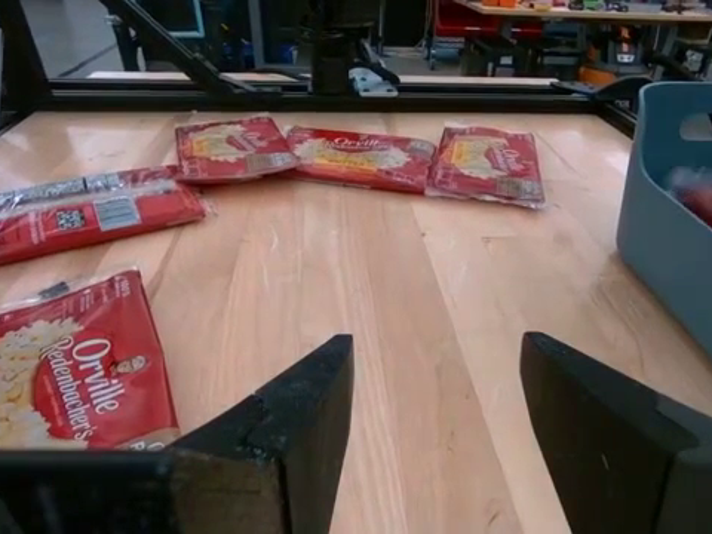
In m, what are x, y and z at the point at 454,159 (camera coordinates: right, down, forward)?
(0.096, -0.104, 0.457)

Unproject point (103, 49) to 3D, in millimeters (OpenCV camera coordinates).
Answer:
(-1624, -1401, 3192)

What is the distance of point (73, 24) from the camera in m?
3.501

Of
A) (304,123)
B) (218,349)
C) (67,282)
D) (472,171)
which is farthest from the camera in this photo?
(304,123)

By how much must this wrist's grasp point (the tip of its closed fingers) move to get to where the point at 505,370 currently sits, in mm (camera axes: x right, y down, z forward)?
(64, 38, 152)

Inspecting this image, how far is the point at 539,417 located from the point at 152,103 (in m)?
0.611

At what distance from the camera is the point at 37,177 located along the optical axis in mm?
444

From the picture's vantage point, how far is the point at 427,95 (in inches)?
24.06

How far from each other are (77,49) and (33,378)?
366.8 centimetres

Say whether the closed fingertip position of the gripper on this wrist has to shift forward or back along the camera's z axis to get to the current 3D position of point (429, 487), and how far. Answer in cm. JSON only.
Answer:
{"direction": "forward", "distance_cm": 9.7}

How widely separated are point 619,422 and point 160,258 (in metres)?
0.329

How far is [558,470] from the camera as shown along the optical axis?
8.5 cm

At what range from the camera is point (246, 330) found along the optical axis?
0.937ft

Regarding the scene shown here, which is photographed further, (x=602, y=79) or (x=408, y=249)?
(x=602, y=79)

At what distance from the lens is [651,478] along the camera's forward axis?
0.192ft

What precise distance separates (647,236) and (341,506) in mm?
251

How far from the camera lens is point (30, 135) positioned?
523 mm

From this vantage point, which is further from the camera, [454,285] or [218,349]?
[454,285]

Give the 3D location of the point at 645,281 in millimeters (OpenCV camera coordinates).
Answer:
(197, 10, 311)

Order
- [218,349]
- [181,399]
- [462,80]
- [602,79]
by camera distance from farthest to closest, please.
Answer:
[602,79], [462,80], [218,349], [181,399]

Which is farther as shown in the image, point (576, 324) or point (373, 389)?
point (576, 324)

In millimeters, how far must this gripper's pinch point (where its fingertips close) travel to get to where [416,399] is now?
144

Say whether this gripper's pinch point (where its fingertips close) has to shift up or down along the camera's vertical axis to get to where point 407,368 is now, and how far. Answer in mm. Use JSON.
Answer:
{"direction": "down", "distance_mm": 36}

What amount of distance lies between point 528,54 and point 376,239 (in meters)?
2.655

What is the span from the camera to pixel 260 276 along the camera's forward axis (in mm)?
327

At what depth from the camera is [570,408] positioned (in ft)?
0.261

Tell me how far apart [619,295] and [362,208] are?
8.17 inches
